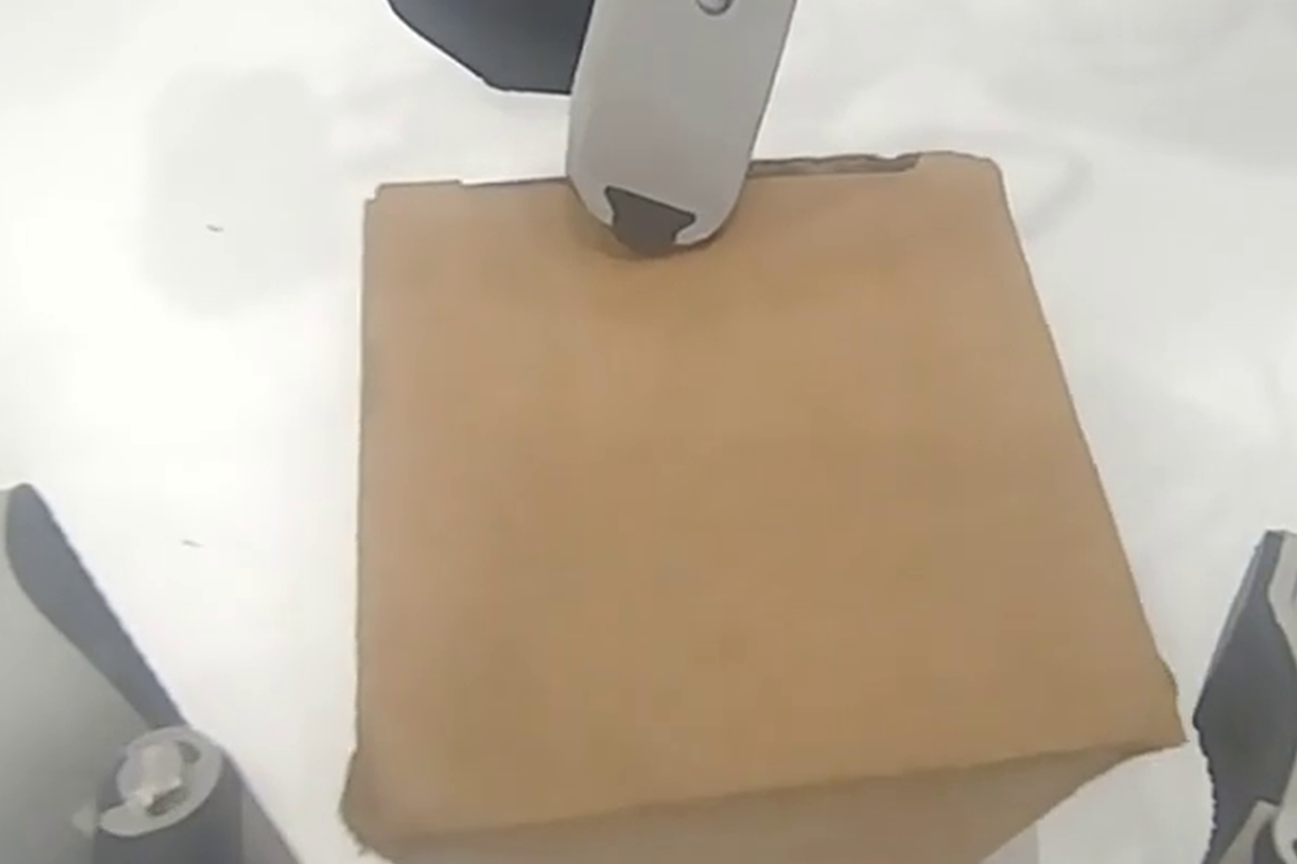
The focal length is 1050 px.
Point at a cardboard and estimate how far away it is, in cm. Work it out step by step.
Position in the image: (749, 573)
Edge pixels: (360, 564), (1110, 524)
Apparent size = √((1110 − 360)² + (564 − 524)²) = 751 px
Physical size ≈ 7.9 cm
Distance = focal length × physical size / apparent size = 1050 × 7.9 / 751 = 11.0 cm
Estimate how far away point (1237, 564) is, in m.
0.205
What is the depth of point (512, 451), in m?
0.114
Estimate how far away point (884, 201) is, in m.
0.135
